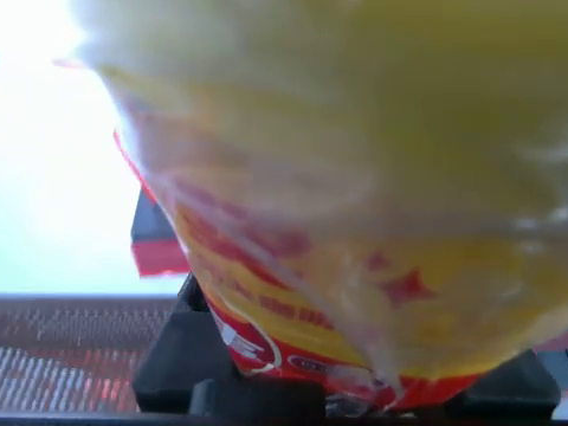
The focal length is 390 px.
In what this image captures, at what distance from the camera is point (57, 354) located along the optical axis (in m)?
0.436

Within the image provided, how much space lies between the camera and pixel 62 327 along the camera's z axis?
0.421 meters

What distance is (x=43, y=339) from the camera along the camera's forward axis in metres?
0.431

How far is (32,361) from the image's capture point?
1.417 feet

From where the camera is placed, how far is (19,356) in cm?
43.5

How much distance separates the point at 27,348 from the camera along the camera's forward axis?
1.432 feet

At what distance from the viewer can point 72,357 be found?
0.433 metres

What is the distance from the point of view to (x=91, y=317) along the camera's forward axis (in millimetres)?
415
